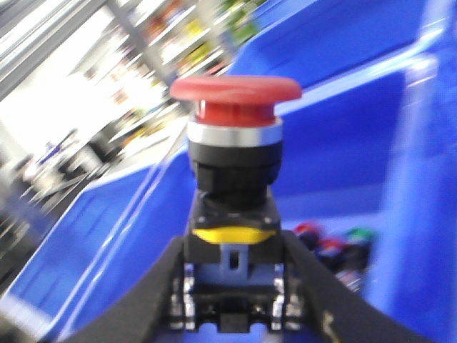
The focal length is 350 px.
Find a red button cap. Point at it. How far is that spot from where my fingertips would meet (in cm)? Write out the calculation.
Where the fingertips would meet: at (235, 259), depth ≈ 11.7 cm
Red button cap: at (241, 101), depth ≈ 8.7 cm
Forward = object depth − fingertip depth = 8.7 − 11.7 = -3.0 cm
Right of the fingertips ≈ 0.1 cm
Down from the fingertips ≈ -4.7 cm
Distance = √(forward² + right² + down²) = √((-3.0)² + 0.1² + (-4.7)²) = 5.6 cm
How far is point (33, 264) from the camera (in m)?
0.87
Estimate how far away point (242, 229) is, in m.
0.09
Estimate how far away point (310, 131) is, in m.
0.44
